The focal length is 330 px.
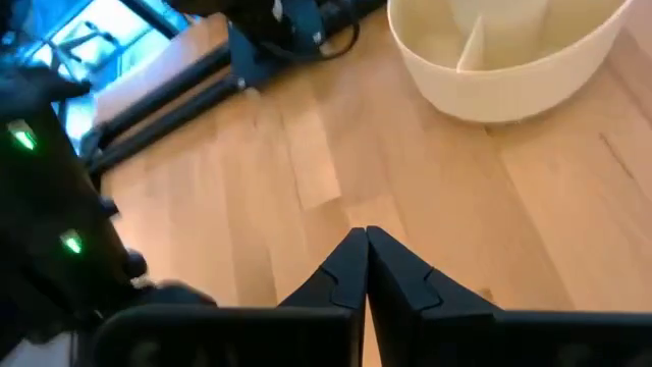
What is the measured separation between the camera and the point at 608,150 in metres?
0.240

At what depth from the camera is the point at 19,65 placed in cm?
16.1

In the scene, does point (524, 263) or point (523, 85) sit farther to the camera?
point (524, 263)

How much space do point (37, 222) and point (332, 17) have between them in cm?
33.1

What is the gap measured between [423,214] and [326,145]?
0.417 ft

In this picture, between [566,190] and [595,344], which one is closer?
[595,344]

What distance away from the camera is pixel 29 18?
2490 millimetres

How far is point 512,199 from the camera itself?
258 mm

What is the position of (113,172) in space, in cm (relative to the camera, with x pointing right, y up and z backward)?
(-34.0, 2.3, -51.6)

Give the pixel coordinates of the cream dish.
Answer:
(510, 51)

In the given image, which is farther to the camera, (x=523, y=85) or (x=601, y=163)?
(x=601, y=163)

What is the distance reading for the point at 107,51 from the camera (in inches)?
104.09

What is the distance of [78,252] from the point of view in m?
0.177

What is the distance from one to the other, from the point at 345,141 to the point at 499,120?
0.473 ft

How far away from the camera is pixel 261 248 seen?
35.0 cm

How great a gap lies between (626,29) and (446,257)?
228mm

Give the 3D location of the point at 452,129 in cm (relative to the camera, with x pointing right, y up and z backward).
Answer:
(11.1, 5.1, -29.5)

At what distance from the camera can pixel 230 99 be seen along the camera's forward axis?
1.449ft
